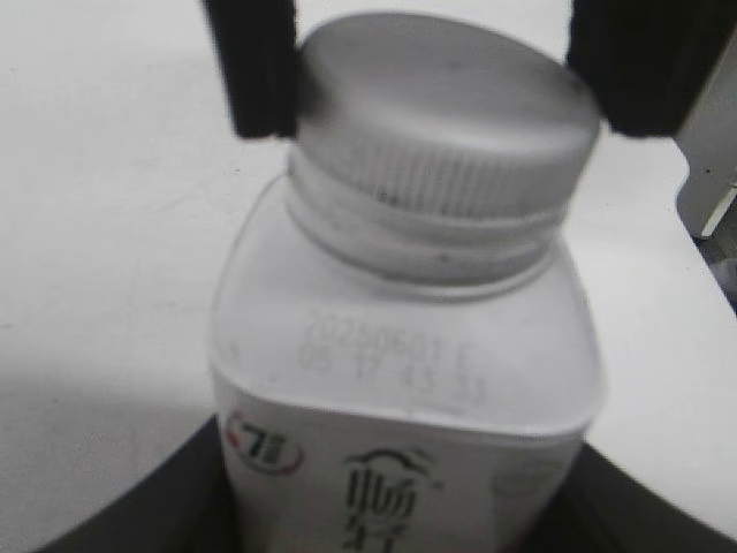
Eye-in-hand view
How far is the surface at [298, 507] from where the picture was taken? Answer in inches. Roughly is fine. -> 3 inches
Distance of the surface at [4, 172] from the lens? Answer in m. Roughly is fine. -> 0.24 metres
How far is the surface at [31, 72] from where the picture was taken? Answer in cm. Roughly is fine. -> 31 centimetres
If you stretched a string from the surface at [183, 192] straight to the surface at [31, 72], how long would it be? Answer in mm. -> 144 millimetres
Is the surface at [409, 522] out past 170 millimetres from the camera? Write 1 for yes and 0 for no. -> 0
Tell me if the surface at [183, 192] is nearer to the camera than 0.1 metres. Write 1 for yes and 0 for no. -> 0
